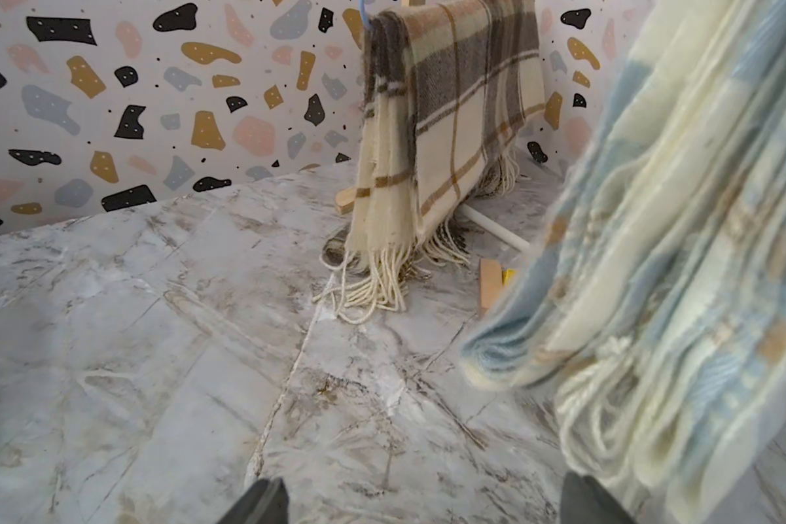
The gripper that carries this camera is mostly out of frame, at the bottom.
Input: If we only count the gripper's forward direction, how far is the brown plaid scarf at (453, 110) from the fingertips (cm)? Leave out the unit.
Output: 35.0
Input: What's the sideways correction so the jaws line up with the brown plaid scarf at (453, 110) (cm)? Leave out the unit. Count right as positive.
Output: +2.1
